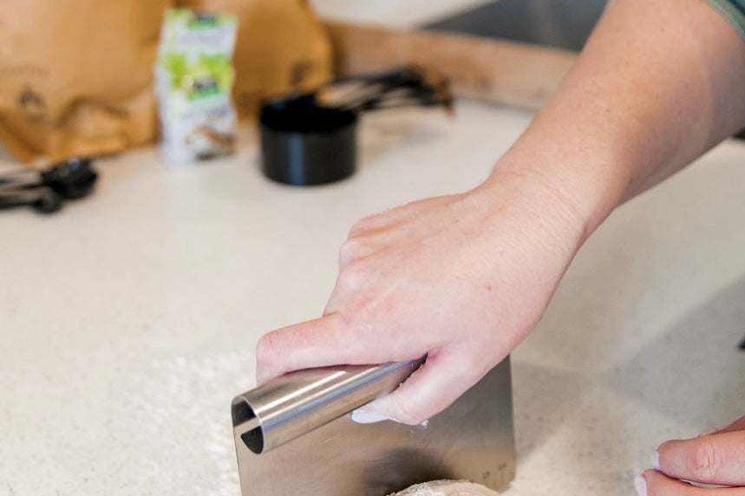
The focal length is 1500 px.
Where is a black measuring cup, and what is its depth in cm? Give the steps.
Position in the image: (334, 121)
Endpoints: (263, 159), (434, 74)
Size in pixels = √((434 - 263)² + (159 - 74)²) = 191 px
Actual size ≈ 14.5 cm
Depth = focal length · actual size / size in pixels = 1500 · 14.5 / 191 = 113.9 cm
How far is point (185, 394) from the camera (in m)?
0.84
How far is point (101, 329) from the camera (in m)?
0.90
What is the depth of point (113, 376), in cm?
85.3
